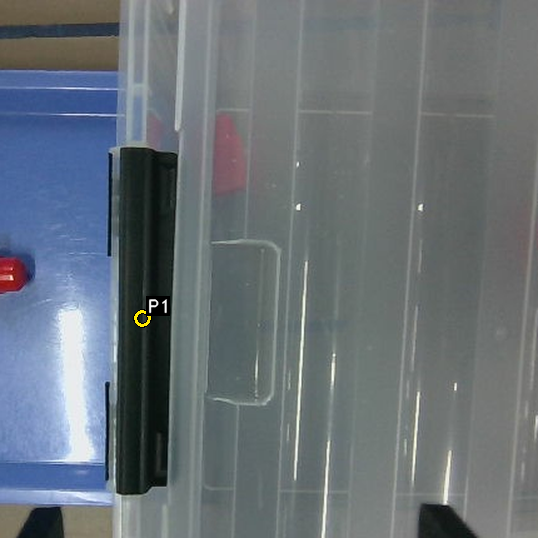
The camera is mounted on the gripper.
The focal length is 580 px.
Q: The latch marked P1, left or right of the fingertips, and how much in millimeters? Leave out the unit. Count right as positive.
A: -42
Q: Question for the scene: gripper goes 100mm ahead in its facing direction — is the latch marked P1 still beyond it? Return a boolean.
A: true
